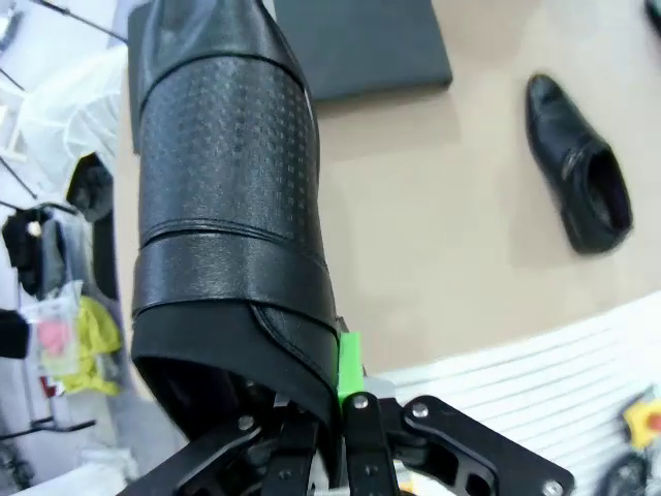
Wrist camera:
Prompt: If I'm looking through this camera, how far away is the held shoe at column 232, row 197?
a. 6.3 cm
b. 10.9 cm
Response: b. 10.9 cm

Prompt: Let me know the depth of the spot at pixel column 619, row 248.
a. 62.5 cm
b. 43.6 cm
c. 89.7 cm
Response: b. 43.6 cm

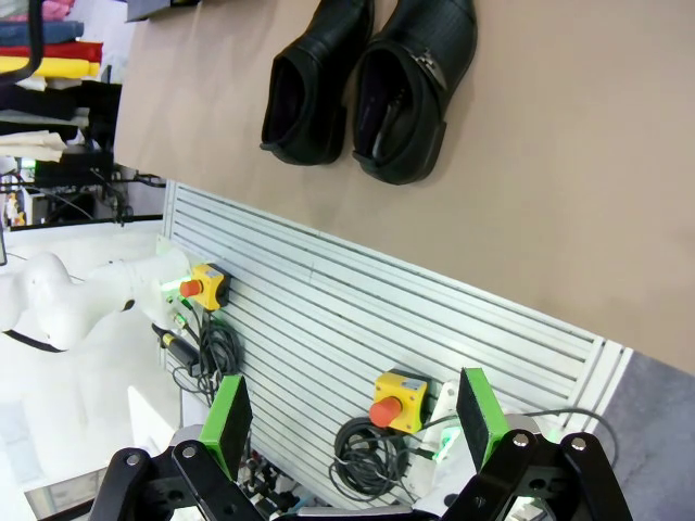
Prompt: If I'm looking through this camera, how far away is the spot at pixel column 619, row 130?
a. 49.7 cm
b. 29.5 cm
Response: b. 29.5 cm

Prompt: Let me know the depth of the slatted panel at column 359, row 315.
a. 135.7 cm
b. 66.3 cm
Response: b. 66.3 cm

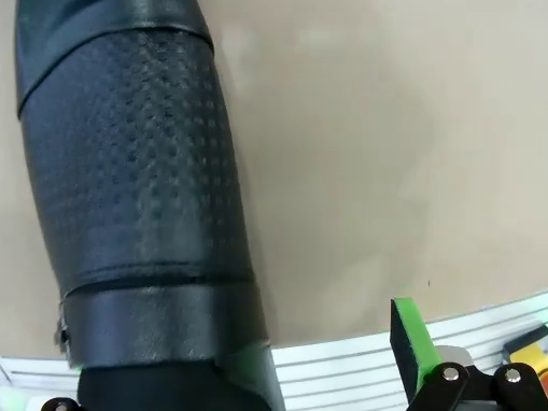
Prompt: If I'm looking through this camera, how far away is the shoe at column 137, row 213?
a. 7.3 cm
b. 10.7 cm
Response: b. 10.7 cm

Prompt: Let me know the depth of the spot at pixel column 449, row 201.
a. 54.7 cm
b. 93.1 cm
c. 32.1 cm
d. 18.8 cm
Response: d. 18.8 cm

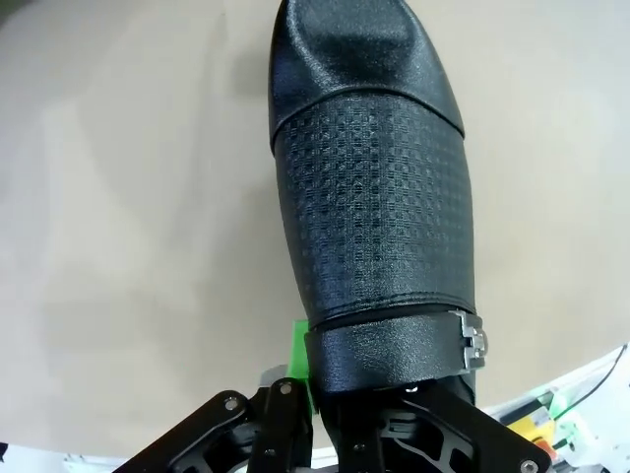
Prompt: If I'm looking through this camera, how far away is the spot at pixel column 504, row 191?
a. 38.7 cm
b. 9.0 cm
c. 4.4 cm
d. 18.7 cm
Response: d. 18.7 cm

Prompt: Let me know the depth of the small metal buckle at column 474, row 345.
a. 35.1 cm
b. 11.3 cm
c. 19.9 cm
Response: b. 11.3 cm

